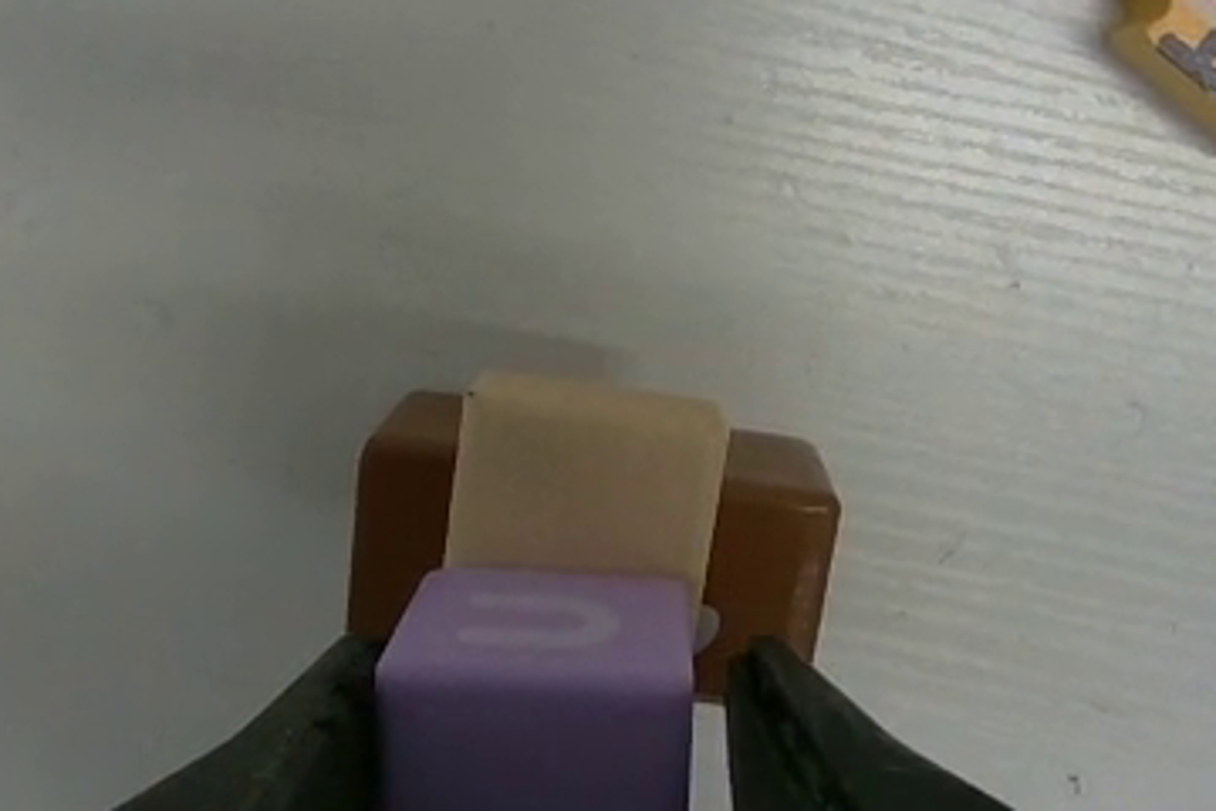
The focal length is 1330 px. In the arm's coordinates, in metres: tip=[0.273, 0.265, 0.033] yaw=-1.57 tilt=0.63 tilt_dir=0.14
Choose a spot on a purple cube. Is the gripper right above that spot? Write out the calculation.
Purple cube: pixel (532, 684)
Where the gripper would land: (555, 663)
Error right in the picture ~ 0.001 m
Error up in the picture ~ 0.008 m
Picture right, in the arm's axes = (cos(yaw), sin(yaw)) = (cos(-1.57), sin(-1.57)) = (0.001, -1.000)
Picture up, in the arm's axes = (-sin(yaw), cos(yaw)) = (1.000, 0.001)
Move = error right * picture right + error up * picture up = 0.001 * (0.001, -1.000) + 0.008 * (1.000, 0.001) = (0.008, -0.001) m
Target = tip + move = (0.273, 0.265) + (0.008, -0.001) = (0.281, 0.264) m
Distance to move = sqrt(0.008**2 + (-0.001)**2) = 0.008 m
Lined up (within 0.02 m)? 0.008 < 0.02, so yes
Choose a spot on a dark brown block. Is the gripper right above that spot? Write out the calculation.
Dark brown block: pixel (778, 511)
Where the gripper would land: (555, 663)
Error right in the picture ~ 0.026 m
Error up in the picture ~ 0.013 m
Picture right, in the arm's axes = (cos(yaw), sin(yaw)) = (cos(-1.57), sin(-1.57)) = (0.001, -1.000)
Picture up, in the arm's axes = (-sin(yaw), cos(yaw)) = (1.000, 0.001)
Move = error right * picture right + error up * picture up = 0.026 * (0.001, -1.000) + 0.013 * (1.000, 0.001) = (0.013, -0.026) m
Target = tip + move = (0.273, 0.265) + (0.013, -0.026) = (0.286, 0.239) m
Distance to move = sqrt(0.013**2 + (-0.026)**2) = 0.029 m
Lined up (within 0.02 m)? 0.029 >= 0.02, so no
